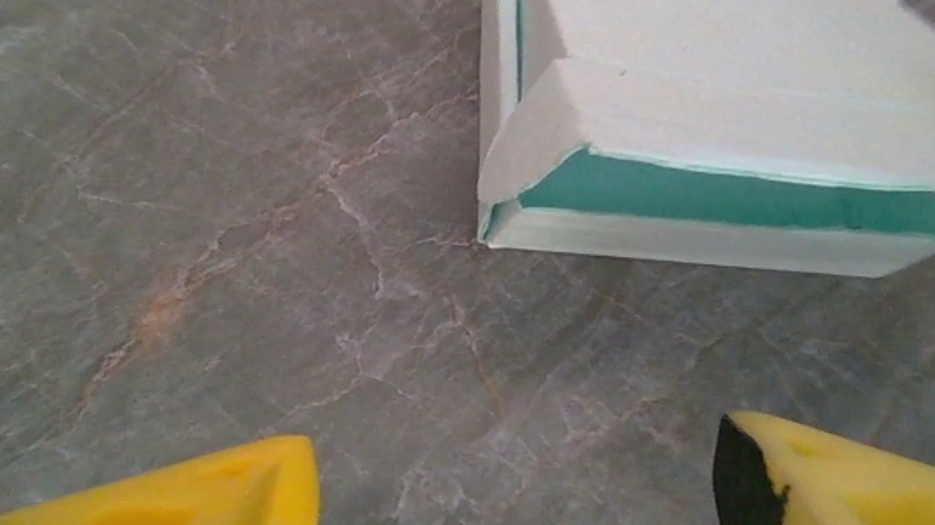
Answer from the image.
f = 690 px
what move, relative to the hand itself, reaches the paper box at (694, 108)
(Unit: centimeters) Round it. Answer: 4 cm to the right; 3 cm up; 7 cm forward
